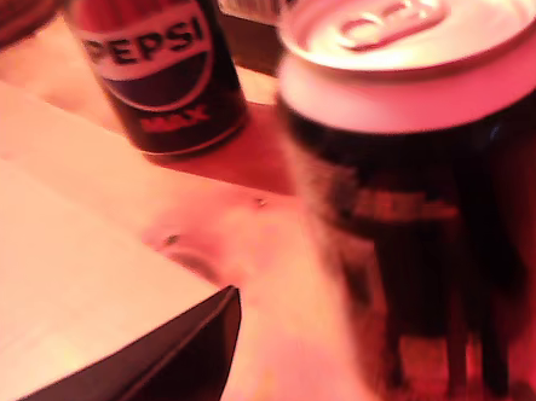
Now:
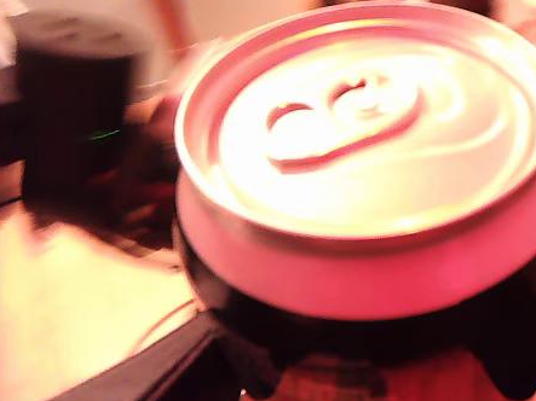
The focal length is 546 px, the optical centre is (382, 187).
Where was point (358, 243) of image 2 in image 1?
moved
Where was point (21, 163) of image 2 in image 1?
out of view
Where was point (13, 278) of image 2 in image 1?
out of view
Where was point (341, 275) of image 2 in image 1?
moved
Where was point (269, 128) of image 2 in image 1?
moved
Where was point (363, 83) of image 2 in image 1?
moved
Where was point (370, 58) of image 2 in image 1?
moved
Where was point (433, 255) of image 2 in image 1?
moved
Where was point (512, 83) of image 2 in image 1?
moved
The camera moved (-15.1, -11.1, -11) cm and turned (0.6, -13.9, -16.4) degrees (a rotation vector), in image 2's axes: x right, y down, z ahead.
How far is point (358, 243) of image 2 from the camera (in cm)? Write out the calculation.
In image 1: it moved, so can't triangulate
Depth by eye ~ 6.8 cm
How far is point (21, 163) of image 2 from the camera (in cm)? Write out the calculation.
In image 1: out of view, so can't triangulate
Depth by eye ~ 27.4 cm
